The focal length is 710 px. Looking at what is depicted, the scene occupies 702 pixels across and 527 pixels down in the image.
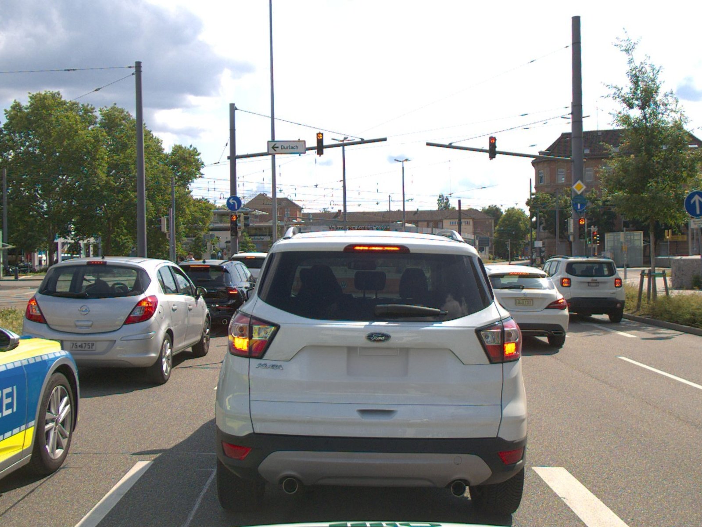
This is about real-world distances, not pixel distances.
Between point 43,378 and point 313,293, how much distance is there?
6.43 ft

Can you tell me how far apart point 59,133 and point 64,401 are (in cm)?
7905

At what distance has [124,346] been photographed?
8081 millimetres

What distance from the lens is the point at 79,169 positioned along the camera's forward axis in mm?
76259

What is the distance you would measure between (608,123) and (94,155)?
67.1m

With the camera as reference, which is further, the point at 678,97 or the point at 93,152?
the point at 93,152

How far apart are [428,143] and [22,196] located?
203ft

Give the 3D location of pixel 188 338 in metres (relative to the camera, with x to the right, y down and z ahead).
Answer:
(-2.26, 1.00, 9.87)

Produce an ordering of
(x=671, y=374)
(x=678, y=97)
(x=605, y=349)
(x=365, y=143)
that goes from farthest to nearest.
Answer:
(x=365, y=143) → (x=678, y=97) → (x=605, y=349) → (x=671, y=374)

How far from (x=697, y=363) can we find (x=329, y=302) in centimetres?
911

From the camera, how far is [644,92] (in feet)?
66.2

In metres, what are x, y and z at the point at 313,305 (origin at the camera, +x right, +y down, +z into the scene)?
(-0.20, 0.21, 3.72)

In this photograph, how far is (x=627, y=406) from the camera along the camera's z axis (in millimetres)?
7608

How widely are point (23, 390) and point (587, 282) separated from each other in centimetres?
1590

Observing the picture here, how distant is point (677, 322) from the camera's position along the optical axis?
1729 cm

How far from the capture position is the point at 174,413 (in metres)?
6.93

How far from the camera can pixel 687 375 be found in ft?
32.1

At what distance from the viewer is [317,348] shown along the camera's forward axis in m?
3.61

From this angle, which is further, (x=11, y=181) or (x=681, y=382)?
(x=11, y=181)

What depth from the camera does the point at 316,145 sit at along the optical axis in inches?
1094

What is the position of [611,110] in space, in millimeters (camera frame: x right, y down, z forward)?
(7672, -4308, 20893)

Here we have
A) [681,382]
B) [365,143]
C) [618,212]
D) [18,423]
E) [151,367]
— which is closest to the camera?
[18,423]

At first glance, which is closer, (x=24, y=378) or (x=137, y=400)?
(x=24, y=378)
